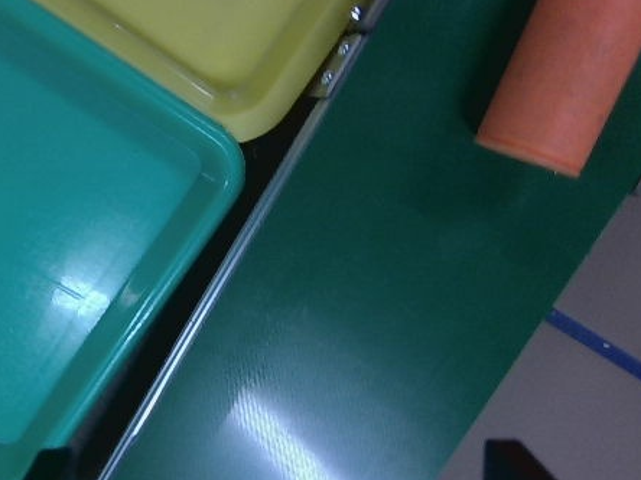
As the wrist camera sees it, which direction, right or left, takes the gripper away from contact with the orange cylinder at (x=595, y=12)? Left.
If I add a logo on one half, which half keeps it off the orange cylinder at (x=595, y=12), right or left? Left.
